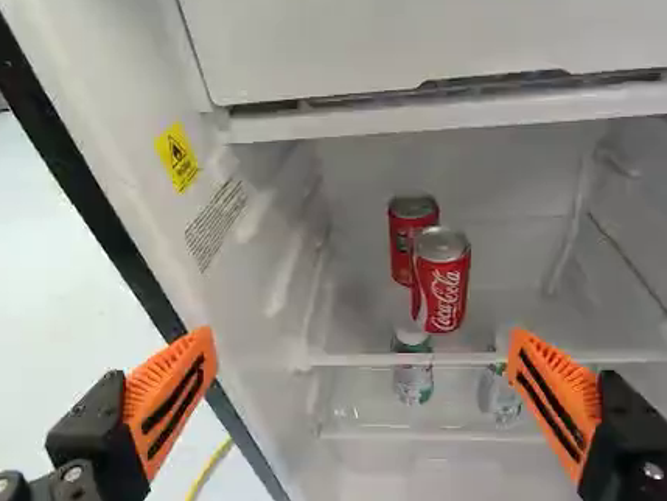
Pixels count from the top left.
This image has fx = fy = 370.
Q: Which of the image's two halves, right or left, should you print if you want the fridge at (x=590, y=59) in the print?
A: right
Q: If the fridge at (x=590, y=59) must leave the photo by the nearest side, which way does it travel, right or left?
A: right
